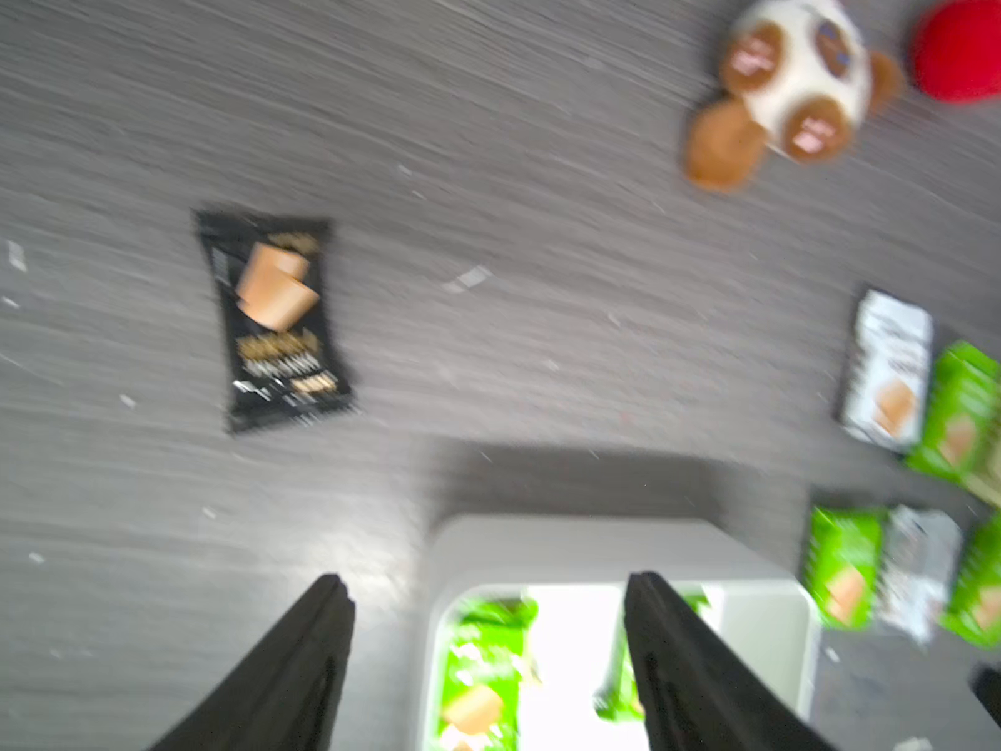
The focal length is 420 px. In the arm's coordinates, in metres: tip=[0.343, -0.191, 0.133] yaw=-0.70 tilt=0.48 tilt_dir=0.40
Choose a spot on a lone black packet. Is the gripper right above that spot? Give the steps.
Lone black packet: pixel (274, 318)
Going straight down, the gripper lands at: (419, 460)
Gap right in the image ≈ -0.064 m
Gap up in the image ≈ 0.065 m
Image right, in the arm's axes = (cos(yaw), sin(yaw)) = (cos(-0.70), sin(-0.70)) = (0.765, -0.644)
Image up, in the arm's axes = (-sin(yaw), cos(yaw)) = (0.644, 0.765)
Move = gap right × image right + gap up × image up = -0.064 × (0.765, -0.644) + 0.065 × (0.644, 0.765) = (-0.007, 0.091) m
New position = tip + move = (0.343, -0.191) + (-0.007, 0.091) = (0.336, -0.100) m
Length of the move = √((-0.007)² + 0.091²) = 0.091 m
Lined up (within 0.02 m)? 0.091 ≥ 0.02, so no
